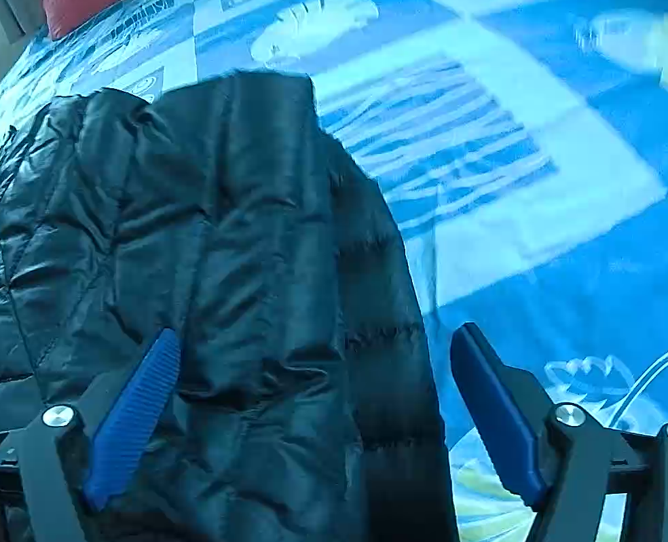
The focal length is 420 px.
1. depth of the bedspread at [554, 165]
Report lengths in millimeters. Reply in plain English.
The camera is 190 mm from the bedspread at [554, 165].
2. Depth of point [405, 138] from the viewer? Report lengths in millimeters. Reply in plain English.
About 234 mm.
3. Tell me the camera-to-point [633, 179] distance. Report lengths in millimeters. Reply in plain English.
Looks like 169 mm.
